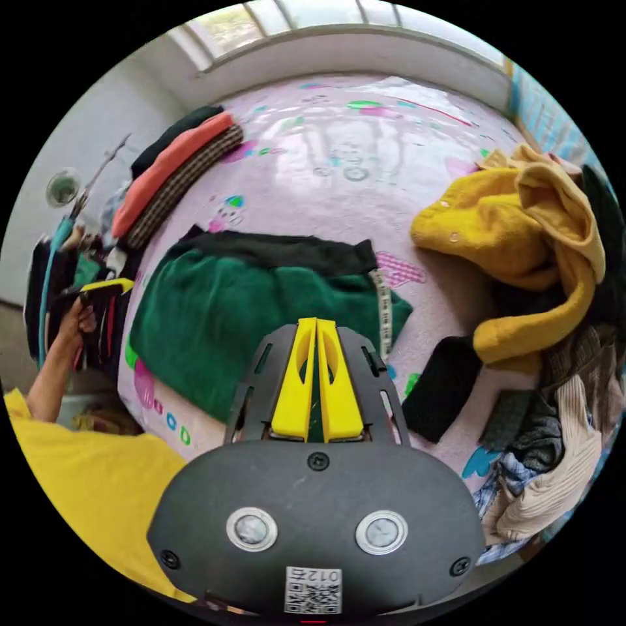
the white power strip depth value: not visible
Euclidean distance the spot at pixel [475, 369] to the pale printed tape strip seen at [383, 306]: 19.6 centimeters
